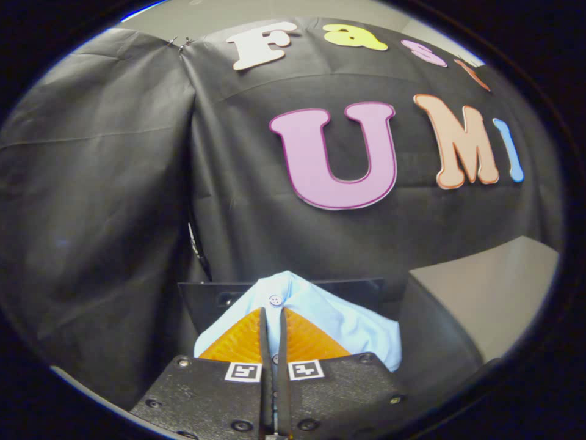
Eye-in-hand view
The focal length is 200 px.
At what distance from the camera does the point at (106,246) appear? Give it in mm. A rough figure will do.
239

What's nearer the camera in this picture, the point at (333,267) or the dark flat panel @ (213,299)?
dark flat panel @ (213,299)

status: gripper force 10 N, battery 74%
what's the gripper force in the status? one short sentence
The gripper force is 10 N.

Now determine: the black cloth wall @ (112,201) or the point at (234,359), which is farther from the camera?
black cloth wall @ (112,201)

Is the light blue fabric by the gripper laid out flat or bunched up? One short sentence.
It's bunched up into a raised peak.

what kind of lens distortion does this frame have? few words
Strong fisheye, dark rounded edges

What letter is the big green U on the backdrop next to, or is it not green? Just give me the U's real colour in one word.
Purple

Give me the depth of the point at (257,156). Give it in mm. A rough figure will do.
494

